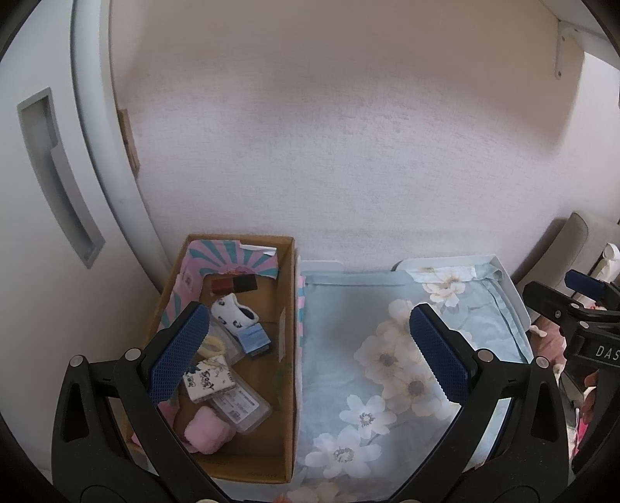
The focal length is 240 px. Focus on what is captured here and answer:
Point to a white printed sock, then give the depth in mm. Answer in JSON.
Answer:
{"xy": [232, 311], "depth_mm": 412}

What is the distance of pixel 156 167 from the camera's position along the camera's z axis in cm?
31.0

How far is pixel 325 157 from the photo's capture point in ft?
1.142

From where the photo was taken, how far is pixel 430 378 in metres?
0.349

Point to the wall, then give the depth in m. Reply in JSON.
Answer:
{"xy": [348, 135], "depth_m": 0.325}

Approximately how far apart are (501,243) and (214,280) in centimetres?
77.9

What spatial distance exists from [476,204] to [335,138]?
0.372 meters

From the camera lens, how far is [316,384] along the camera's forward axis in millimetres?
350

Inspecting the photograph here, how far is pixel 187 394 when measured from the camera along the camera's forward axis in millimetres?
310

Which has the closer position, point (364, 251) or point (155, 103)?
point (155, 103)

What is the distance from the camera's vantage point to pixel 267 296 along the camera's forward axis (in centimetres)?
46.5

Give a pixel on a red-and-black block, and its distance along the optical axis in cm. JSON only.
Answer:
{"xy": [234, 285], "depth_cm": 46.0}

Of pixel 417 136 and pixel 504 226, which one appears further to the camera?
pixel 504 226

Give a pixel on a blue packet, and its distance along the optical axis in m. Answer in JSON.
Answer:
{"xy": [254, 339], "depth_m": 0.367}

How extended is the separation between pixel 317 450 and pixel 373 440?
3.46 inches

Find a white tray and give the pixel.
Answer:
(515,305)

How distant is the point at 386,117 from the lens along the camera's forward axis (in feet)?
1.004

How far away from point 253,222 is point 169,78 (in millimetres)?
291

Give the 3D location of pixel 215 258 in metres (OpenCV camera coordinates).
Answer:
(-0.183, 0.005, 0.445)

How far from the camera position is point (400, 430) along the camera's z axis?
285mm

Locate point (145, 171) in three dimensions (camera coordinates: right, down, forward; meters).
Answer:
(-0.270, -0.139, 0.307)

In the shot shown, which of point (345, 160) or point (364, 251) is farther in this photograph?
point (364, 251)

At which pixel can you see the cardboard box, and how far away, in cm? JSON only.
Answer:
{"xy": [288, 348], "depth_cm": 31.1}
